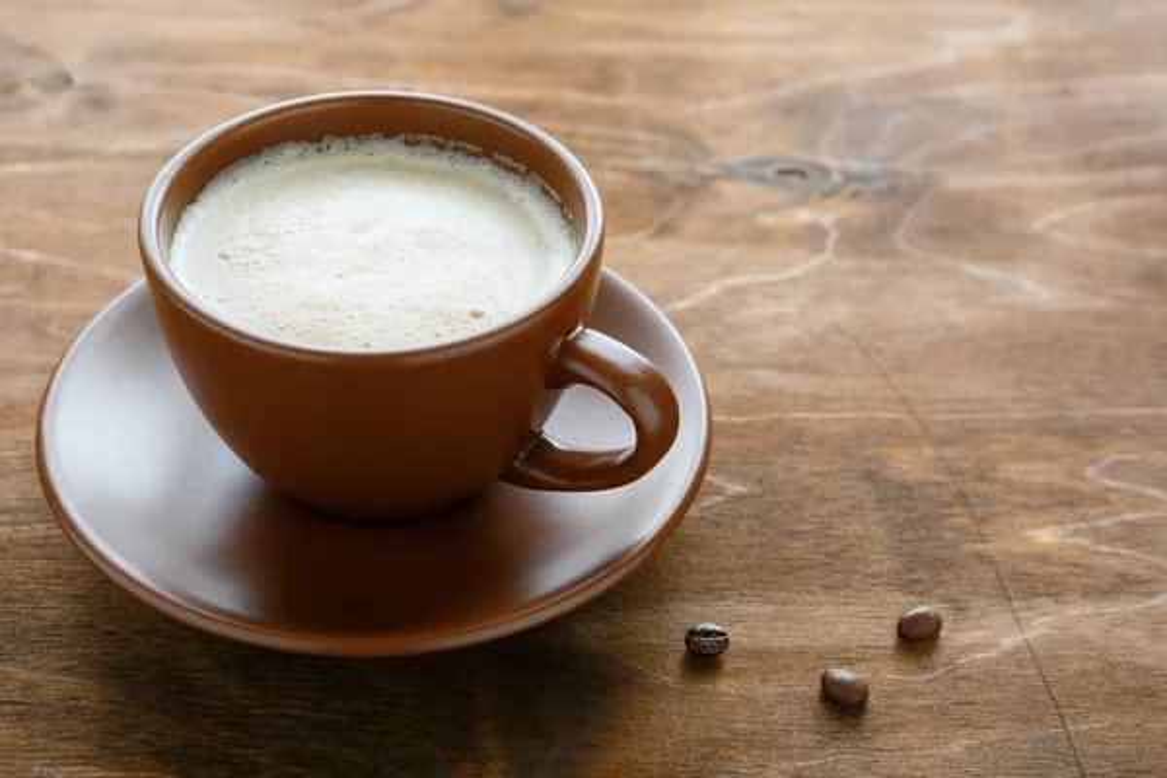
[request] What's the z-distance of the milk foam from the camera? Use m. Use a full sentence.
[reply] Measured from the camera, the milk foam is 0.477 metres away.
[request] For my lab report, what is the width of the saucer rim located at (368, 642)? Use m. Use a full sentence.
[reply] In reality, the saucer rim located at (368, 642) is 0.121 metres wide.
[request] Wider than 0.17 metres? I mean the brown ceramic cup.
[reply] no
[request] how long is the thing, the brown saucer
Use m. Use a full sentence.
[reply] At its longest, the brown saucer measures roughly 0.135 metres.
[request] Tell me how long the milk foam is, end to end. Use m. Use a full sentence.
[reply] A ruler laid along the milk foam would read about 0.089 metres.
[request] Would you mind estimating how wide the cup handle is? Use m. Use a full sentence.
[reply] The cup handle is approximately 0.029 metres in width.
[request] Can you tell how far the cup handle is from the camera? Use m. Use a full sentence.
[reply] The range from the camera to the cup handle is 0.448 metres.
